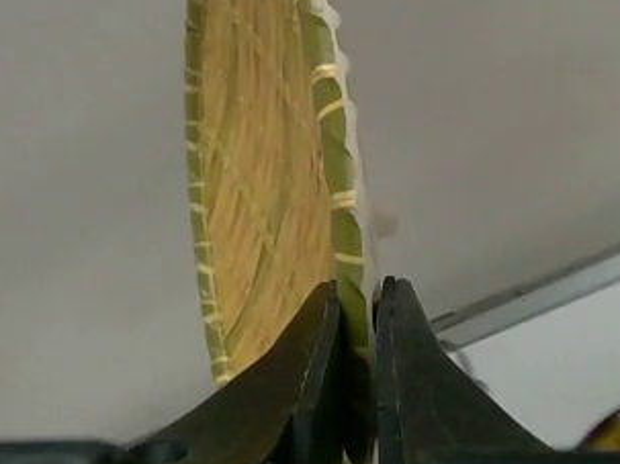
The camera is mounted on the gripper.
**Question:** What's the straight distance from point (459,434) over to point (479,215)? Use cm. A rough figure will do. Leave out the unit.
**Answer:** 51

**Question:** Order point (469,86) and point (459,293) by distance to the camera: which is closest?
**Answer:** point (469,86)

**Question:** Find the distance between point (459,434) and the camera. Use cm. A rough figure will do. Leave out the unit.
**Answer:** 8

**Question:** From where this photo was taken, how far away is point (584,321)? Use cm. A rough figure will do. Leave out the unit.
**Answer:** 55

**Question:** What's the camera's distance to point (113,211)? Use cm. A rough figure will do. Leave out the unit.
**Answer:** 59

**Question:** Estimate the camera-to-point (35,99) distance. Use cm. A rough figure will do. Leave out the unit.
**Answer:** 52

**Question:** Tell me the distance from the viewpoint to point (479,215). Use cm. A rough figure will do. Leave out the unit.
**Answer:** 57

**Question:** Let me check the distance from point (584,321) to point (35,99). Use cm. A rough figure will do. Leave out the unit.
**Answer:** 39

